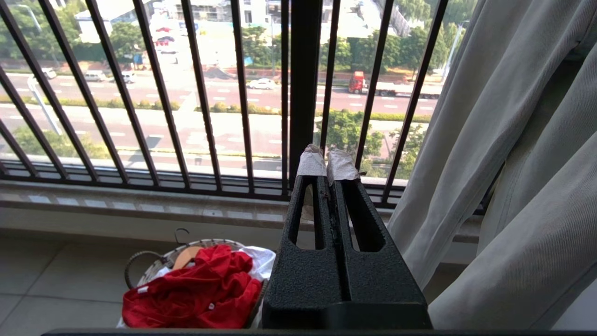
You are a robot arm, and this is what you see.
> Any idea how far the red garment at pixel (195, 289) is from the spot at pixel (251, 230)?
about 50.4 cm
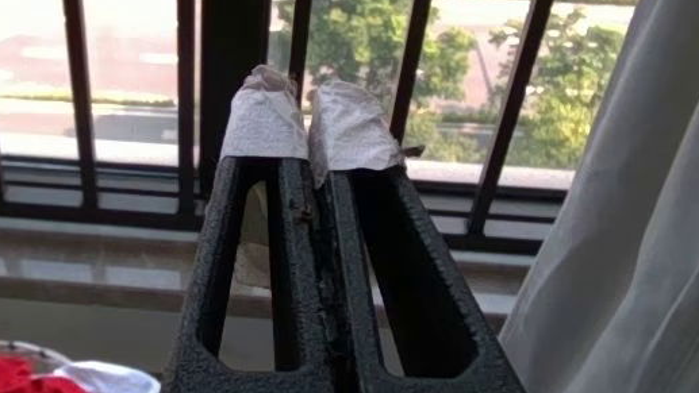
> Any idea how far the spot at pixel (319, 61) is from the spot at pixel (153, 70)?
about 22.0 cm
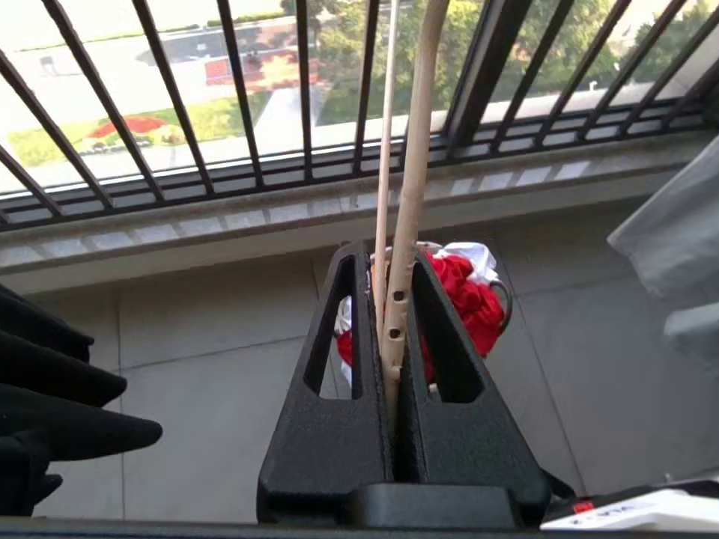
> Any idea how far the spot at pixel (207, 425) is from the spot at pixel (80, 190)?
about 71.3 cm
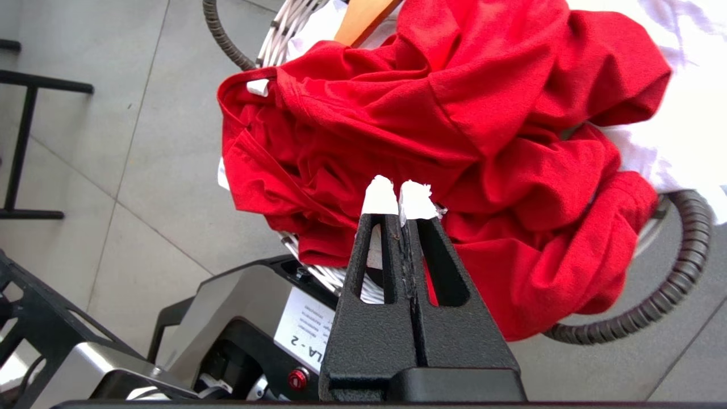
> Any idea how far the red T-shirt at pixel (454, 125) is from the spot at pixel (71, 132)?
about 142.7 cm
